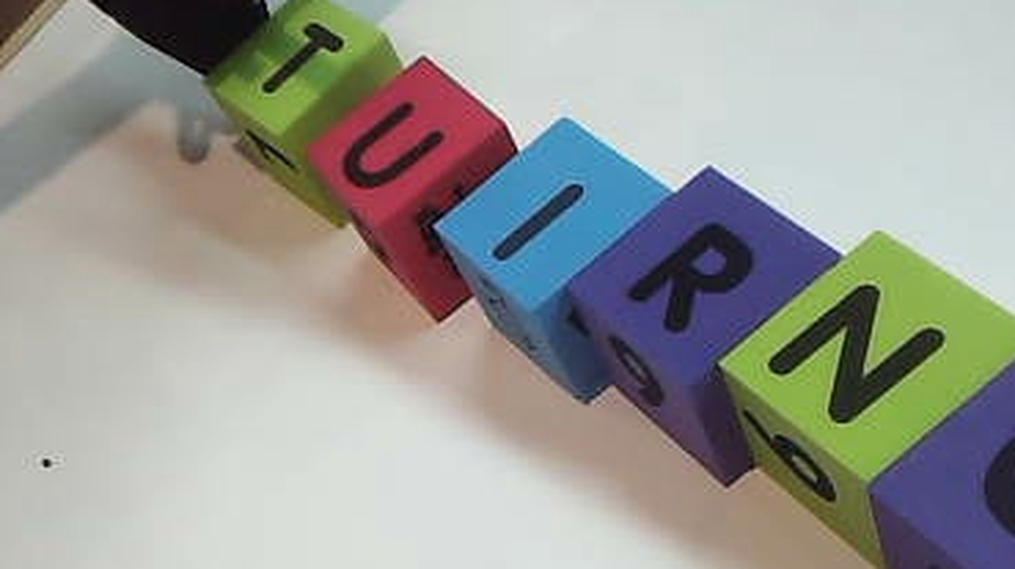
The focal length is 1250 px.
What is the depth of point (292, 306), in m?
0.442
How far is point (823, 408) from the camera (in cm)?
28.1
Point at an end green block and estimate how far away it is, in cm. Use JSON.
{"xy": [887, 347], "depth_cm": 28.3}
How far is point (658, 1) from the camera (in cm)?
44.5
